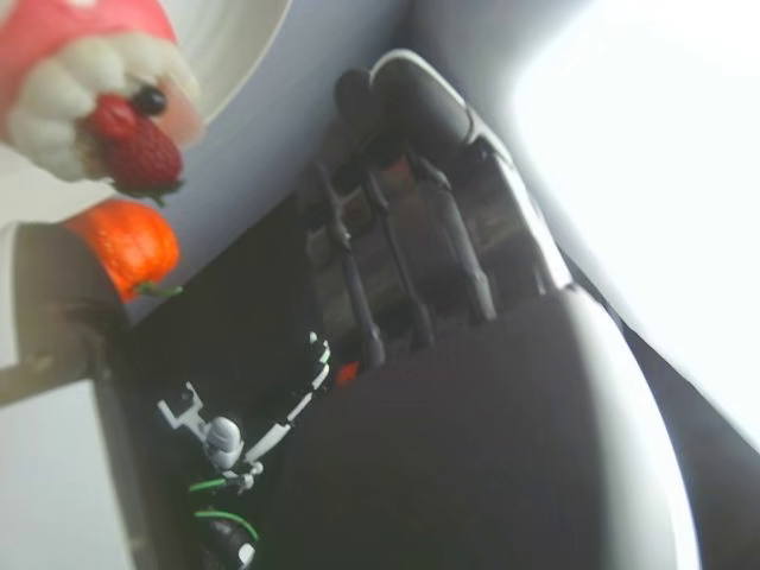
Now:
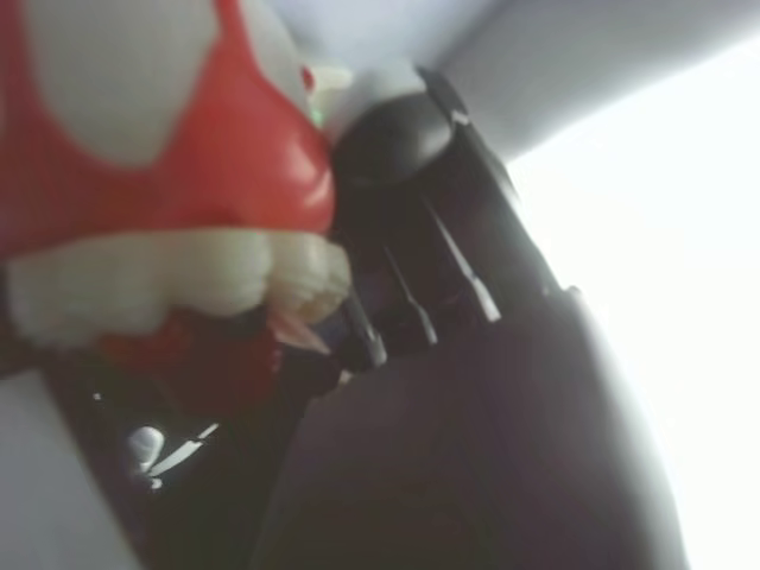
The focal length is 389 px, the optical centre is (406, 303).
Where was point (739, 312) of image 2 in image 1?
out of view
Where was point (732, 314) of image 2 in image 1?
out of view
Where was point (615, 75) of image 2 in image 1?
out of view
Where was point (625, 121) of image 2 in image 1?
out of view
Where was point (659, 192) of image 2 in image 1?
out of view
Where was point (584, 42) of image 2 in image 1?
out of view
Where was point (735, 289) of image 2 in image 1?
out of view
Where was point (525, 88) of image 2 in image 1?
out of view
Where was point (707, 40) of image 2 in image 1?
out of view
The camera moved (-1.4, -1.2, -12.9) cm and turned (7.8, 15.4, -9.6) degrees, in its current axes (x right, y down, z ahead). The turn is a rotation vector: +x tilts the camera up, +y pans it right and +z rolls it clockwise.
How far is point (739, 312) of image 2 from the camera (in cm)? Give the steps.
Match in image 1: out of view, so can't triangulate
Depth by eye: about 31.1 cm
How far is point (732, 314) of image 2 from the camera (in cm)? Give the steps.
Match in image 1: out of view, so can't triangulate
Depth by eye: about 31.5 cm
